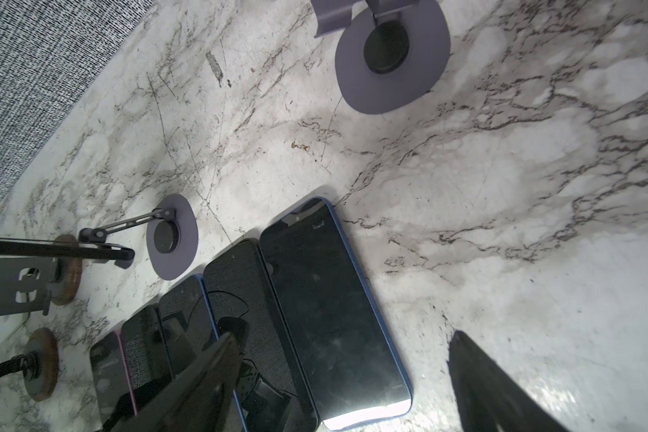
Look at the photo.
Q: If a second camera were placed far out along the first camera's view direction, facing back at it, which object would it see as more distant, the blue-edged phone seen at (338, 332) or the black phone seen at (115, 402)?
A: the blue-edged phone
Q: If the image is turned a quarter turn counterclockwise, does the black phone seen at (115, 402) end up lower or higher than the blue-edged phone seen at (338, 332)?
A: lower
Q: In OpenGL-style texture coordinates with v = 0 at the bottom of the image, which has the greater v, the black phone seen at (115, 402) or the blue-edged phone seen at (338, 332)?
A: the blue-edged phone
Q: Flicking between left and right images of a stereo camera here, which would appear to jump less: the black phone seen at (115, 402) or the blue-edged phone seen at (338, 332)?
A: the black phone
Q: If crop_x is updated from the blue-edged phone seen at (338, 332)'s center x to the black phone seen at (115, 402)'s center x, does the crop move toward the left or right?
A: left
